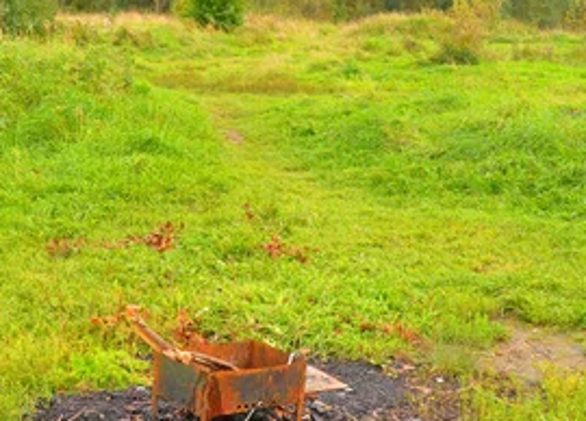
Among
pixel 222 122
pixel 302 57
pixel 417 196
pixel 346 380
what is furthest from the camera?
pixel 302 57

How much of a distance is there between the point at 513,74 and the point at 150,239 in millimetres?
12397

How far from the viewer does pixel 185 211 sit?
7.49 metres

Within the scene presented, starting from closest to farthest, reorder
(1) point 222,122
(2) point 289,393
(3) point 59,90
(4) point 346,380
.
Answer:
(2) point 289,393 < (4) point 346,380 < (3) point 59,90 < (1) point 222,122

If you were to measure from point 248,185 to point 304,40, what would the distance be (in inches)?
666

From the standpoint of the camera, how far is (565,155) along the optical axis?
9363 mm

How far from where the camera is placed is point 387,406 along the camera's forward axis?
4.30 metres

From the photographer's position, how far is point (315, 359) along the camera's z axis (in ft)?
16.0

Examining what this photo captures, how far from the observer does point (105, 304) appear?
5.21 m

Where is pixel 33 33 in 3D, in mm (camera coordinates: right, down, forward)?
(-5388, -3699, 16797)

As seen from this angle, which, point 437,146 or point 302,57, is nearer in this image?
point 437,146

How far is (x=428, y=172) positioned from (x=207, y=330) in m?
4.92

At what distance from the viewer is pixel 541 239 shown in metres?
7.46

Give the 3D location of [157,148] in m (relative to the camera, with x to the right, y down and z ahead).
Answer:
(-1.50, -0.68, 9.11)

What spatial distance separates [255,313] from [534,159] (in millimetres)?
4973

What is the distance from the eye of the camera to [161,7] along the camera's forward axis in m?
37.1

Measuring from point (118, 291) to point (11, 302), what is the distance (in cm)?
71

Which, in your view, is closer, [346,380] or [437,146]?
[346,380]

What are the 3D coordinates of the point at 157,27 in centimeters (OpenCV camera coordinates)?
(-386, -523, 2347)

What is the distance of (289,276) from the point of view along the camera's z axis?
6074 mm

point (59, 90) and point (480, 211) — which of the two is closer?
point (480, 211)

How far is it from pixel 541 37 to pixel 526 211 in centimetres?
1901

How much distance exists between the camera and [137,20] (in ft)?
81.0
